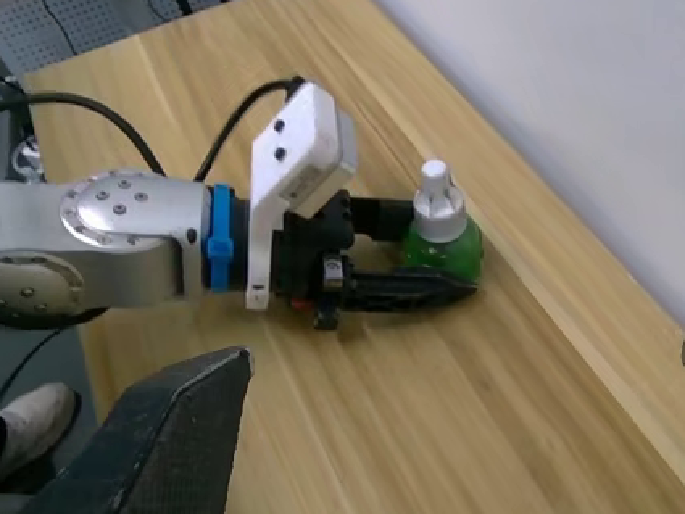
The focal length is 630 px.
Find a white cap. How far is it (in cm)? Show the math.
Pixel: (440, 216)
Opposite edges: (435, 159), (442, 241)
Apparent span = √((442 - 435)² + (241 - 159)²) = 82 px
True span ≈ 4.5 cm
Depth = focal length · true span / apparent span = 630 · 4.5 / 82 = 34.6 cm
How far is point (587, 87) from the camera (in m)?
0.387
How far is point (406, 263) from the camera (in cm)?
37.8
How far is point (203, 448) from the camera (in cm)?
8.2
